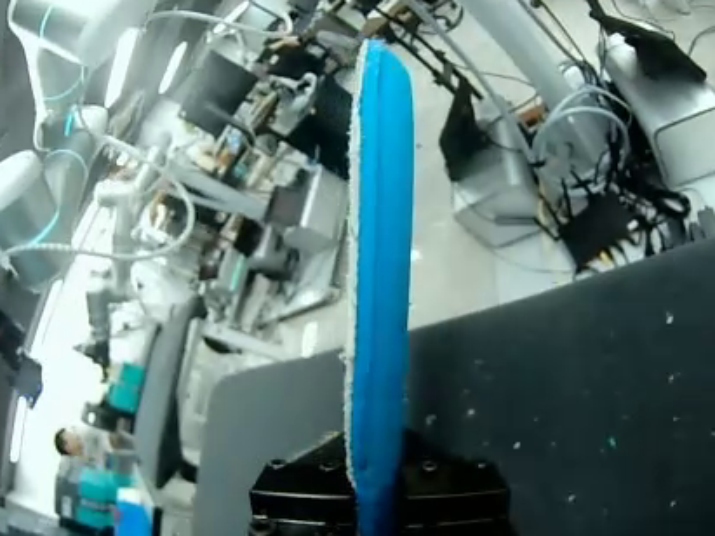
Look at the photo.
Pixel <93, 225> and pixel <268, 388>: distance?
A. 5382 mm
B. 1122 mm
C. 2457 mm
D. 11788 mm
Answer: A
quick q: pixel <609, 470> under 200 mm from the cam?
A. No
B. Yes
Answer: B
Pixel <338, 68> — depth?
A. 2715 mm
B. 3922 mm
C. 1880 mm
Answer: B
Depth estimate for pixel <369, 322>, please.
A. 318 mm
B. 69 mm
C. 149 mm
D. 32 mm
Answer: B
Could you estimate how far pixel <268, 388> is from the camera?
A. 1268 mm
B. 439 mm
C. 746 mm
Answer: B
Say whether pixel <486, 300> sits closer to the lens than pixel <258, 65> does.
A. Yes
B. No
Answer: A
